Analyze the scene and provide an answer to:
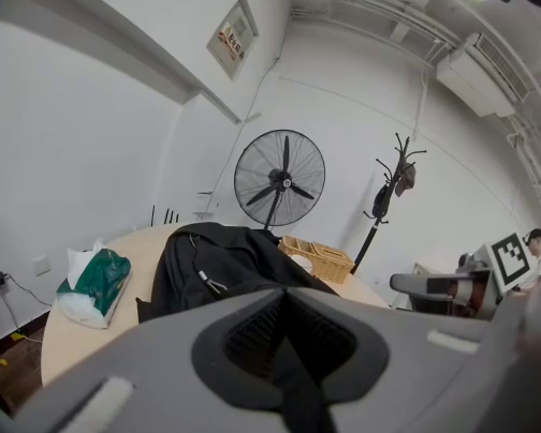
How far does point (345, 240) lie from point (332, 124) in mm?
1245

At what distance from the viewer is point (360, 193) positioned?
154.3cm

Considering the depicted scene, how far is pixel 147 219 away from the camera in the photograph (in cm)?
105.9

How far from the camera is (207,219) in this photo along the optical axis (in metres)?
1.626

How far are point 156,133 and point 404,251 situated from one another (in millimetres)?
2570

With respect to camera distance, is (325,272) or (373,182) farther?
(373,182)

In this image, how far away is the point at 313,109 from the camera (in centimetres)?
145.3

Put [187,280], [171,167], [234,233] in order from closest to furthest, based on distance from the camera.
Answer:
[187,280]
[234,233]
[171,167]

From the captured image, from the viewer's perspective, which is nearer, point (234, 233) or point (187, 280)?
point (187, 280)

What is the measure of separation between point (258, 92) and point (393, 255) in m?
2.385

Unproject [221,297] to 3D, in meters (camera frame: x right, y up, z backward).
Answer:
(-0.078, -0.129, -0.239)

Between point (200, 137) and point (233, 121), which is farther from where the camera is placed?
point (233, 121)

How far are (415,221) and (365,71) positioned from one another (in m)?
1.828

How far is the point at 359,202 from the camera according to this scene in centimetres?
156.1

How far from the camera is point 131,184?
2.717 ft

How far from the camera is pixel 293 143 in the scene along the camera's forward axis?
3.710 ft

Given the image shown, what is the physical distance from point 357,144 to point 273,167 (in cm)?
99.7

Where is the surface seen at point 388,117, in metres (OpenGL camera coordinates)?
(1.269, 1.081, -1.331)

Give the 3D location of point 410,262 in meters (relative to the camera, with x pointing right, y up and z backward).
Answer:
(1.683, -0.569, -1.535)

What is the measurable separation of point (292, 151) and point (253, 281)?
1.086m

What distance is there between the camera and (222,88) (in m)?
1.006

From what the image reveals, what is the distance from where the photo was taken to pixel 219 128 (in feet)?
4.229

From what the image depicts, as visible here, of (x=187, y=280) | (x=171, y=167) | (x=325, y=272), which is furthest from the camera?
(x=171, y=167)
